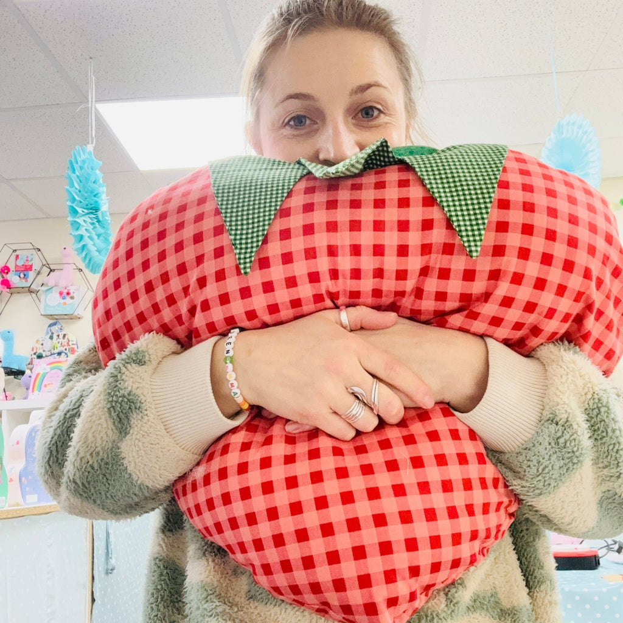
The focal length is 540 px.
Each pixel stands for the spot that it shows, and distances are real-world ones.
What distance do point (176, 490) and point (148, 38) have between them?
1.80 metres

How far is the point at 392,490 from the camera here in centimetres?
45

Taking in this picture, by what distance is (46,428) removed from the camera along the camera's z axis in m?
0.59

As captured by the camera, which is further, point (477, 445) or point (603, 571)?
point (603, 571)

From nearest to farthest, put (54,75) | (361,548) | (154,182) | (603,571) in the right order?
(361,548) → (603,571) → (54,75) → (154,182)

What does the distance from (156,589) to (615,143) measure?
3.15 metres

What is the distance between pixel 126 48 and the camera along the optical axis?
6.27 feet

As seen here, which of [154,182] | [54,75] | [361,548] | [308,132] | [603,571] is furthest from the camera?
[154,182]

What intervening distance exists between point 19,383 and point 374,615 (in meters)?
3.11

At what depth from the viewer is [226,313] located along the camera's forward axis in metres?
0.51

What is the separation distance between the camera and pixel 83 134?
2.42 metres

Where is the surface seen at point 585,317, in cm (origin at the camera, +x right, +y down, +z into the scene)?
(25, 1, 49)

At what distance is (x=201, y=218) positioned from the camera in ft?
1.74

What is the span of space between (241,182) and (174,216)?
8 cm

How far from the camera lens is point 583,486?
1.55ft

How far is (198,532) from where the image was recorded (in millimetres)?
564

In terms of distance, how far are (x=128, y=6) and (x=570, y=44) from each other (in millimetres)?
1609

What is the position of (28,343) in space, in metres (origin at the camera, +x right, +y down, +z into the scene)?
(-1.71, 0.19, 3.23)

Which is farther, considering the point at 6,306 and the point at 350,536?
the point at 6,306

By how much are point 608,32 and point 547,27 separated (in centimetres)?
26

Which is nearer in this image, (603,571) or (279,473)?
(279,473)

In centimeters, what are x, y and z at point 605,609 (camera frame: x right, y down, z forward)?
(72, 74, 132)

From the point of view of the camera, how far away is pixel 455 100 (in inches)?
93.5
